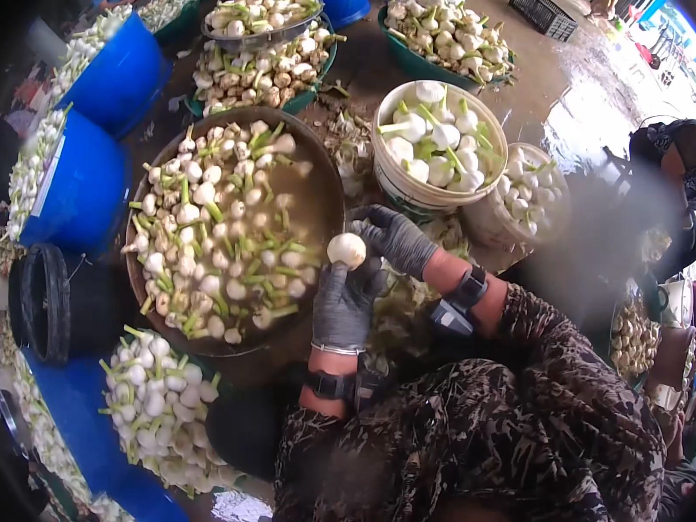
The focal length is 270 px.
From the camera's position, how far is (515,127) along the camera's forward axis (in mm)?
776

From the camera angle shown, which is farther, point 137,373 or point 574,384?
point 137,373

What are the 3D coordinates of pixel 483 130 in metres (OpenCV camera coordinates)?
(0.282, -0.276, 0.461)

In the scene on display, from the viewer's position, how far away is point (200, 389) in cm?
53.4

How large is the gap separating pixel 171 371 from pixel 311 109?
0.881 meters

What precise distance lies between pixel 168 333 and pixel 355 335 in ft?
1.770

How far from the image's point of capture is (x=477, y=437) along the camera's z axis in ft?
0.576

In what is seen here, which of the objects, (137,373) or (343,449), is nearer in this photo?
(343,449)

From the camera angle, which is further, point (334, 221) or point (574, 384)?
point (334, 221)

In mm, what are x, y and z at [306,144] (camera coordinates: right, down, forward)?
(-101, -278, 594)

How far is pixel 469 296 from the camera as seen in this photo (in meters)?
0.313

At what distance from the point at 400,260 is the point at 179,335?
0.595 metres

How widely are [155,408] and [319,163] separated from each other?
0.701 m

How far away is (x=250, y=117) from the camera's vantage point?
60.3 centimetres

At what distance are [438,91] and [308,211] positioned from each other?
0.401m

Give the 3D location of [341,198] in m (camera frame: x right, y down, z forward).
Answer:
(-0.015, -0.133, 0.561)

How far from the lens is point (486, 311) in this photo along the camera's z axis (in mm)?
306

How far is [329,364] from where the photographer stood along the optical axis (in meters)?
0.333

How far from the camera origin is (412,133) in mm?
452

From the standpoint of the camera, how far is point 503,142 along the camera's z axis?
1.525 feet

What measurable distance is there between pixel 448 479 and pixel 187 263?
0.636 m

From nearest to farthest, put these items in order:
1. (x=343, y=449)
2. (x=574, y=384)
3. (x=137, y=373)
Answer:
1. (x=574, y=384)
2. (x=343, y=449)
3. (x=137, y=373)

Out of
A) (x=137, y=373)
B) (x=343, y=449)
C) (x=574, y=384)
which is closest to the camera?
(x=574, y=384)
